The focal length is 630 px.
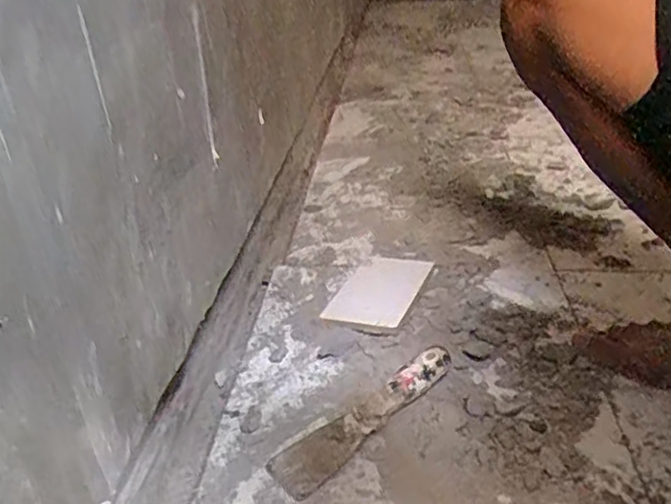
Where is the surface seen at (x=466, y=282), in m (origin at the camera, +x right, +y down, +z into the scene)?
(0.150, 0.035, 0.720)

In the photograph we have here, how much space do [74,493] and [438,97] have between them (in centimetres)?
123.0

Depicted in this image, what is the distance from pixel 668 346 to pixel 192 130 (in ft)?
1.532

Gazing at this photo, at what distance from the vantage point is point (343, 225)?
863mm

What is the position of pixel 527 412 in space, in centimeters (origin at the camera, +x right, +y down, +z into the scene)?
(16.2, 13.6, 52.9)

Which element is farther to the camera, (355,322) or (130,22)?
(355,322)

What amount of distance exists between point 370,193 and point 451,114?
41.2 centimetres

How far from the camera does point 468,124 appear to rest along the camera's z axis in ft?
3.981

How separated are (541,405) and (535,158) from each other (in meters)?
0.602

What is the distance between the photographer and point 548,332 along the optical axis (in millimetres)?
637

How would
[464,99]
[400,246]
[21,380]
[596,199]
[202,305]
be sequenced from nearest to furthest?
[21,380], [202,305], [400,246], [596,199], [464,99]

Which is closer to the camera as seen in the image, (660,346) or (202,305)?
(202,305)

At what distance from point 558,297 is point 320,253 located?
28.9 cm

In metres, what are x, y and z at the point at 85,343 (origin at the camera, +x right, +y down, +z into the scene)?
(-0.130, 0.047, 0.326)

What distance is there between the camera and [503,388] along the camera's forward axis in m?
0.563

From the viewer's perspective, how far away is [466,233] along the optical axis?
0.819 meters

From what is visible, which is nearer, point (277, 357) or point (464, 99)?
point (277, 357)

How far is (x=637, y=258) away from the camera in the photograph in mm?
757

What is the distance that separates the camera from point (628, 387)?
0.560 m

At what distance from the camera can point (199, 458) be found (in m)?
0.507

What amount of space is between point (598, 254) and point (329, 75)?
0.789 metres

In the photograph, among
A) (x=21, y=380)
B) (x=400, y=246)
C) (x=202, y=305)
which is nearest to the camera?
(x=21, y=380)

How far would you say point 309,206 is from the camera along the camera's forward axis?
903mm
